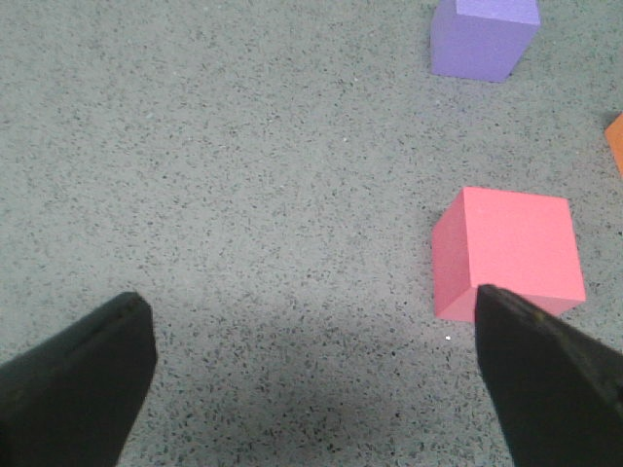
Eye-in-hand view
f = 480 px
lens-to-red-pink cube seen at (508, 251) distance:
252 mm
pixel (586, 219) depth from viewpoint:
338 mm
pixel (510, 363)/the purple cube seen at (484, 36) closer to camera:
Pixel (510, 363)
est. distance pixel (156, 411) to the red-pink cube seen at (508, 251):
206 mm
nearer to lens (pixel (443, 206) / pixel (284, 389)):
Pixel (284, 389)
more distant of pixel (156, 411) / pixel (61, 187):
Pixel (61, 187)
